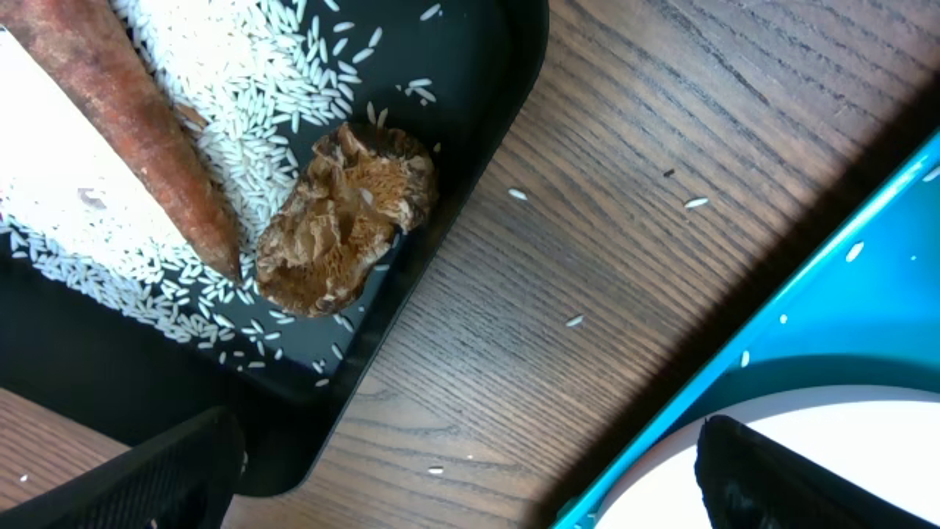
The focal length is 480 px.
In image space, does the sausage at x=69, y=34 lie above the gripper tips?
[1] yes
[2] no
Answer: [1] yes
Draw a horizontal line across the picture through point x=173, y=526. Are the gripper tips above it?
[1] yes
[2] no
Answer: [1] yes
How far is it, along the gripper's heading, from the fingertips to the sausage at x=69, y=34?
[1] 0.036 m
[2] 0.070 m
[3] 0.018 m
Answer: [2] 0.070 m
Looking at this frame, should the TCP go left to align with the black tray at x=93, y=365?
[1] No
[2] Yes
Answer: [2] Yes
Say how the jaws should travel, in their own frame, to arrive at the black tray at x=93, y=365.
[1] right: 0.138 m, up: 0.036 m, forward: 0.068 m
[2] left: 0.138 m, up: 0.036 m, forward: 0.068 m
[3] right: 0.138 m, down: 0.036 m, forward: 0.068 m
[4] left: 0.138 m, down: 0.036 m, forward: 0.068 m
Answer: [4] left: 0.138 m, down: 0.036 m, forward: 0.068 m
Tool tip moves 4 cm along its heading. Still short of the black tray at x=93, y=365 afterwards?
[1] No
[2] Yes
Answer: [2] Yes
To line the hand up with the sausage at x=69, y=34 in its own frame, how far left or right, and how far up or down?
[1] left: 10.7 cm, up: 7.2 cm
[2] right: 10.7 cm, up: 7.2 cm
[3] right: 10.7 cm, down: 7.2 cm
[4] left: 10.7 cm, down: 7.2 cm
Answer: [1] left: 10.7 cm, up: 7.2 cm
